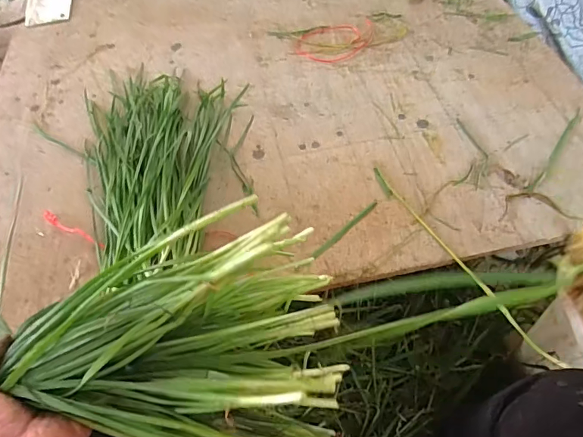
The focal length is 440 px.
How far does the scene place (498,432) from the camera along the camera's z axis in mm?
413

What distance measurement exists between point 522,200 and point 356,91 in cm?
28.9

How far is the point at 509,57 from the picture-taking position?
0.69m

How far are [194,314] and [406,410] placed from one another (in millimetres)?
433

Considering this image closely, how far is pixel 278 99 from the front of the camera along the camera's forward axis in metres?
0.68

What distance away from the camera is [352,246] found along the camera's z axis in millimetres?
519

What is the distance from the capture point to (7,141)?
2.173 ft

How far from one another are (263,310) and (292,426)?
3.49 inches

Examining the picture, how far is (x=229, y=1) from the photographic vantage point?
2.802ft

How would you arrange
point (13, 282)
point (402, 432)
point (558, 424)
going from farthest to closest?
point (402, 432) → point (13, 282) → point (558, 424)

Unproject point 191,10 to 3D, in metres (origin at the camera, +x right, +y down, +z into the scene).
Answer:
(-0.192, -0.402, 0.844)

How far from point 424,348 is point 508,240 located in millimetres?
235

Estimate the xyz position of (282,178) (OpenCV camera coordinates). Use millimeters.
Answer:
(-13, -53, 587)

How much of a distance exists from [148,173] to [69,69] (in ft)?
1.17

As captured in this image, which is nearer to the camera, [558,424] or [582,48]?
[558,424]

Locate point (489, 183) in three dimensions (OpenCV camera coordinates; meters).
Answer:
(0.251, -0.045, 0.554)

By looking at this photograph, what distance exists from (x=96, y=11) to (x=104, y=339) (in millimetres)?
802

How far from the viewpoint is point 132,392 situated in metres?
0.30

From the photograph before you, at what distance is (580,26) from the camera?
2.583 ft

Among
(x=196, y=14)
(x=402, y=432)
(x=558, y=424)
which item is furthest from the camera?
(x=196, y=14)

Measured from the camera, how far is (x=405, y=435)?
1.989 ft

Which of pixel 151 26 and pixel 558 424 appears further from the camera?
pixel 151 26

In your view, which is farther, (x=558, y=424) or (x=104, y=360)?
(x=558, y=424)
